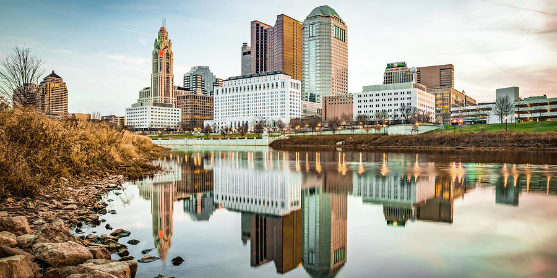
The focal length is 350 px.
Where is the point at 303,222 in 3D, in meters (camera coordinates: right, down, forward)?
(0.85, 2.84, 12.04)

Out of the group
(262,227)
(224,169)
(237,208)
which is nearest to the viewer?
(262,227)

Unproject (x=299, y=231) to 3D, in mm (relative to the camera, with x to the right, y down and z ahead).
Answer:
(661, 2884, 10930)

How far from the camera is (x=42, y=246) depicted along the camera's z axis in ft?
24.4

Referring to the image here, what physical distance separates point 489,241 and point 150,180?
758 inches

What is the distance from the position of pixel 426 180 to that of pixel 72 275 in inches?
835

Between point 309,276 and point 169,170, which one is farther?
point 169,170

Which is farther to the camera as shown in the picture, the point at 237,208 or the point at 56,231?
the point at 237,208

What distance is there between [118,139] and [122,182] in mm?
12132

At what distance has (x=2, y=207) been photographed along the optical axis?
10.9m

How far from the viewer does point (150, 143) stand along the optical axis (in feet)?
216

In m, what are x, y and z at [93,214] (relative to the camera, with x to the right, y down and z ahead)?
(-6.70, 2.72, 12.76)

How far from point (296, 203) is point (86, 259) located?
9.11 meters

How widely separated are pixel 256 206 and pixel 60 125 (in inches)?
544

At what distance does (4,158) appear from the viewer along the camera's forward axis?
1227 cm

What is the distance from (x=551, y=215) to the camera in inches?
510

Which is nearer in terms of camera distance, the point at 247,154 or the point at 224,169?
the point at 224,169

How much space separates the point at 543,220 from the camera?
39.9 feet

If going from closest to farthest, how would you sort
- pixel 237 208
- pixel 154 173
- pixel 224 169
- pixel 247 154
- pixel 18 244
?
pixel 18 244 → pixel 237 208 → pixel 154 173 → pixel 224 169 → pixel 247 154

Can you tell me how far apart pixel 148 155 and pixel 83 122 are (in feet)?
55.2

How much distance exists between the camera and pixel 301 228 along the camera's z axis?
37.1 feet

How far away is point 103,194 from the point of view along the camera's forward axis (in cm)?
1720

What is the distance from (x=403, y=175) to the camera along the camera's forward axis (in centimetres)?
2597
